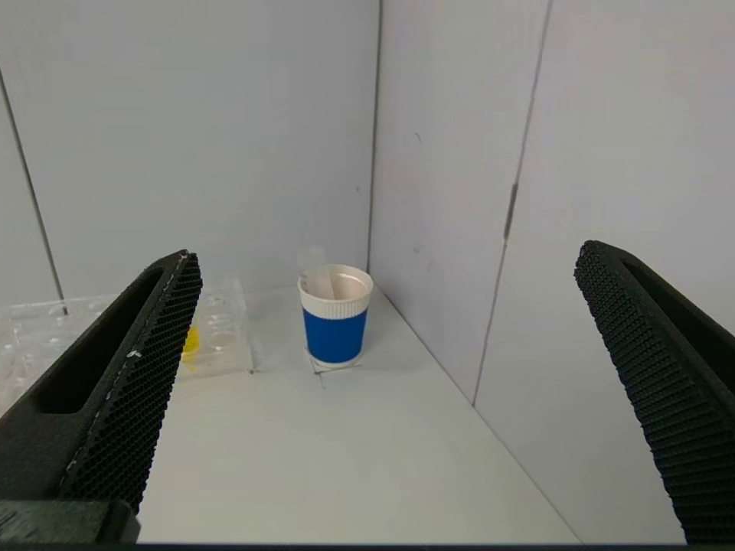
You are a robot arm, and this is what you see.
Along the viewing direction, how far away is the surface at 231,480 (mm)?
392 millimeters.
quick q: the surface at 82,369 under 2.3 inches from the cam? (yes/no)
No.
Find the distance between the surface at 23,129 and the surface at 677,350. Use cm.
60 centimeters.
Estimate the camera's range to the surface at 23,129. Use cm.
50 centimeters.
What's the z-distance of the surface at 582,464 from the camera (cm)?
36 centimeters.
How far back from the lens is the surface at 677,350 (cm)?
9 centimeters.
